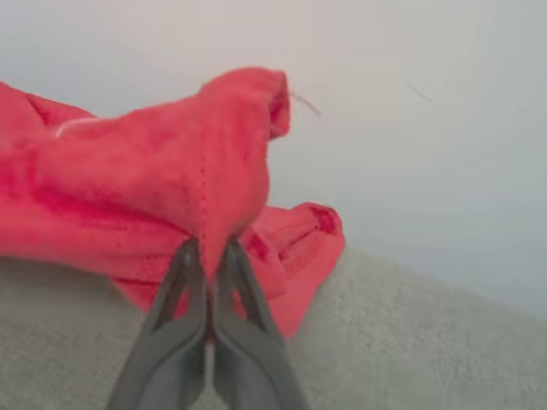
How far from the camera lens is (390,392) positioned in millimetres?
237

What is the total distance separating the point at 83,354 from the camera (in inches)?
8.37

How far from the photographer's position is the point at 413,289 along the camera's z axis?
0.288 meters

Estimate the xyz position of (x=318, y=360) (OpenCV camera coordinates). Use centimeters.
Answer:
(2.0, 7.0, 24.0)

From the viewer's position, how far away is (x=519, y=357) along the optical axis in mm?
271

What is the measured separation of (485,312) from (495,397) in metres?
0.050

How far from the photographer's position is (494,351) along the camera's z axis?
26.9cm

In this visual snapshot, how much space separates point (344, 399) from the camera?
22.9 centimetres

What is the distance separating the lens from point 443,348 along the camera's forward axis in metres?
0.263

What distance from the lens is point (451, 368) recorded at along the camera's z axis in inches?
10.05

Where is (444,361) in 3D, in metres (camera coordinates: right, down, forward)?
(0.080, 0.074, 0.258)

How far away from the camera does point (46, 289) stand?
0.760 ft

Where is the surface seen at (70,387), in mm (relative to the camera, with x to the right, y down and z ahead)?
(-82, 75, 202)
